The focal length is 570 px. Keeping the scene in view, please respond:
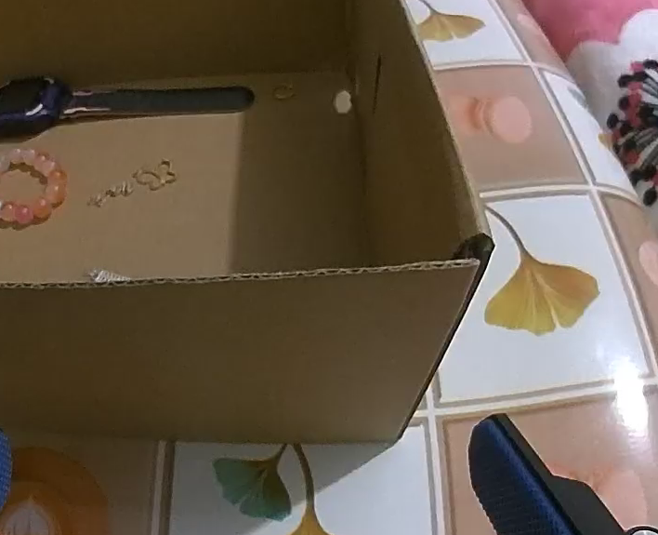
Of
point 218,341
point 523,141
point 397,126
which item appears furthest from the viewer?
point 523,141

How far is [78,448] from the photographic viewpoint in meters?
0.190

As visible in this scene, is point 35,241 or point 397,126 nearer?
point 397,126

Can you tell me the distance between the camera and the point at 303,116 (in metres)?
0.294

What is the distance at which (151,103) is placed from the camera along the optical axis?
298 mm

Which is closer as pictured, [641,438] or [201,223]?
[641,438]

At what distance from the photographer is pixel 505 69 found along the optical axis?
312mm

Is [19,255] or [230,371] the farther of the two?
[19,255]

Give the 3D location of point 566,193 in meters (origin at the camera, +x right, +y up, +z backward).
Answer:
(0.115, 0.035, -0.256)

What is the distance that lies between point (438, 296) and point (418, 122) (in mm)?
54

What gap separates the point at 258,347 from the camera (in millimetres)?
127

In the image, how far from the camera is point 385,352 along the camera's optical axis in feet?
0.438

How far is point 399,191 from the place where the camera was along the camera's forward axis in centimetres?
17.9

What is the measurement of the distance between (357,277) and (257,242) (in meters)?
0.145

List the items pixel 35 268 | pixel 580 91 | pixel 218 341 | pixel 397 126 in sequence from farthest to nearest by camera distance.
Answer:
pixel 580 91
pixel 35 268
pixel 397 126
pixel 218 341

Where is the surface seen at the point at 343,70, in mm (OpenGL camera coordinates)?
(10, 113, -317)

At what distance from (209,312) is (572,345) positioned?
0.161 meters

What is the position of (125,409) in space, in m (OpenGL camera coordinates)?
(-0.061, -0.044, -0.163)

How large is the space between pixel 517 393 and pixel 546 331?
3.0 cm

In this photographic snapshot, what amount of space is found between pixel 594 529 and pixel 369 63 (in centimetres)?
19.6

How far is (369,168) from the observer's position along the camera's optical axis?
240 mm

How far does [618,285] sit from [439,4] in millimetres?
233

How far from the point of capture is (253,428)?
18.0 cm
